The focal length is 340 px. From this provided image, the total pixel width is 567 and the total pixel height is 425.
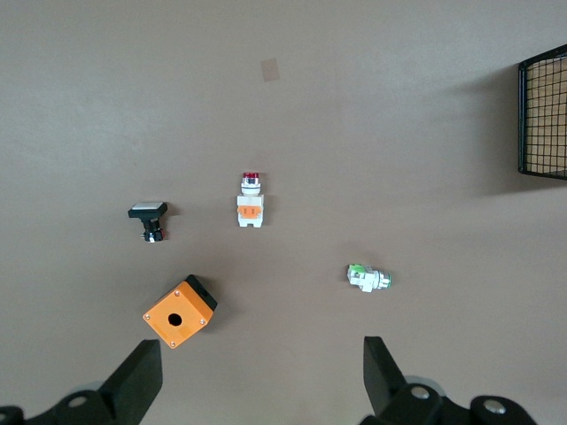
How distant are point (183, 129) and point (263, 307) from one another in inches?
12.42

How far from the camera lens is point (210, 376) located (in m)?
0.617

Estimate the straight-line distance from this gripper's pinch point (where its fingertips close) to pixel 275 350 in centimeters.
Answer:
46.6

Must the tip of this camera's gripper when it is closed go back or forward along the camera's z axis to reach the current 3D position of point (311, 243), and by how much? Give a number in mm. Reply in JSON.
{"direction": "forward", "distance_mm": 387}

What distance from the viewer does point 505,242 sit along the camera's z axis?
0.534 meters

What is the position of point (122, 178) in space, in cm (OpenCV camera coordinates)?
(-26.0, -6.0, 54.4)

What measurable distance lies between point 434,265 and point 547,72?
0.314 meters

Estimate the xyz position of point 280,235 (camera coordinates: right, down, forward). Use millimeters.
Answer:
(-9, 30, 552)

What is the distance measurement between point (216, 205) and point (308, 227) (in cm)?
15.0

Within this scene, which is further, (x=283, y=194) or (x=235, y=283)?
(x=235, y=283)

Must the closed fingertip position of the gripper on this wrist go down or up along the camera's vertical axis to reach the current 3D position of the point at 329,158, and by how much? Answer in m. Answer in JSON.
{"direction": "up", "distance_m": 0.149}

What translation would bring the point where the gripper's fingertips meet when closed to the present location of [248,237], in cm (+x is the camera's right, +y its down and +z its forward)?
(-5.1, -2.8, 39.1)

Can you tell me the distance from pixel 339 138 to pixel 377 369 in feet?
1.402

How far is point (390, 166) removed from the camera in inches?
20.40

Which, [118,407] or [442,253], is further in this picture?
[442,253]

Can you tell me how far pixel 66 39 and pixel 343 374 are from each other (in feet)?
2.275

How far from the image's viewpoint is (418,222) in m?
0.535

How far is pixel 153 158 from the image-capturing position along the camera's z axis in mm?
535

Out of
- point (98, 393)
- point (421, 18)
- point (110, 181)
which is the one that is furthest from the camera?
point (110, 181)

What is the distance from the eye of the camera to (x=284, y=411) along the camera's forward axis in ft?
2.049

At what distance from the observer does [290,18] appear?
1.574 ft

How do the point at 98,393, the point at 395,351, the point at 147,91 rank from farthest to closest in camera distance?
the point at 395,351 → the point at 147,91 → the point at 98,393

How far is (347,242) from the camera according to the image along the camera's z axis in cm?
54.8

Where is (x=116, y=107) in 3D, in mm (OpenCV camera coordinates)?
(-259, -166, 520)

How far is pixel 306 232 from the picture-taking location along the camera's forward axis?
0.548 metres

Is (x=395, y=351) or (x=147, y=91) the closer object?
(x=147, y=91)

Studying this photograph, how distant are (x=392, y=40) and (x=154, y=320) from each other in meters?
0.541
